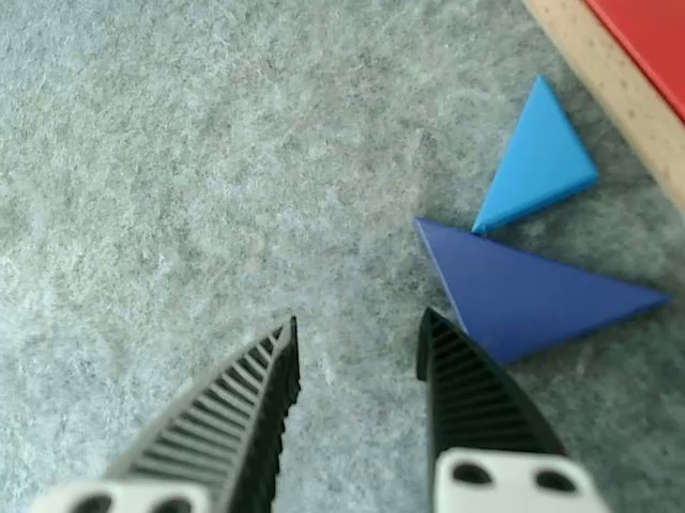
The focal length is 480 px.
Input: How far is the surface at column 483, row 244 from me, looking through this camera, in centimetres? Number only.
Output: 13.5
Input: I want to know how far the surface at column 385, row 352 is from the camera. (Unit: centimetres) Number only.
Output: 15.3
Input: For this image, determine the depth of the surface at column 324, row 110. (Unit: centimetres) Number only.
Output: 17.6
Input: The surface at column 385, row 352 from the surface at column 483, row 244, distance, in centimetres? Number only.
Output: 4.6
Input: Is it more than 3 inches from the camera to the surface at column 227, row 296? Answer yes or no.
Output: yes
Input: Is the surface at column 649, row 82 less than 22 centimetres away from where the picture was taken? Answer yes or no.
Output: yes
